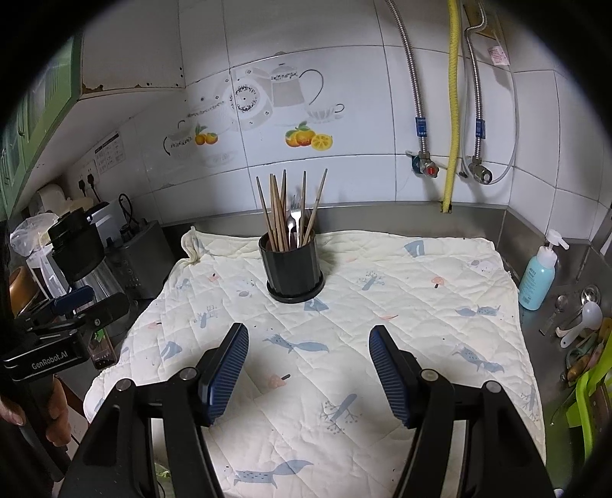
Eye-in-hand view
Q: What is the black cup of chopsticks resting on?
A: It is resting on the cream quilted cloth with animal prints.
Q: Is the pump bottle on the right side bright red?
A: No, it is light blue.
Q: Let me know the depth of the black ribbed plastic utensil holder at (292, 271).
A: Around 398 mm.
Q: Give me the depth of the quilted cloth at (402, 299).
A: The camera is 396 mm from the quilted cloth at (402, 299).
Q: In terms of depth, which comes first from the camera: the spot at (323, 444) or the spot at (113, 284)?
A: I'd say the spot at (323, 444).
Q: How far away does the spot at (384, 129) sit from the point where this was shot?
A: It's about 409 mm away.
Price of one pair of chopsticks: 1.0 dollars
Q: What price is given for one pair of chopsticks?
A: The price given for one pair of chopsticks is 1.0 dollars.
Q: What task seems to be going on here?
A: Someone seems to be using grippers to handle or sort chopsticks and other utensils in a kitchen.
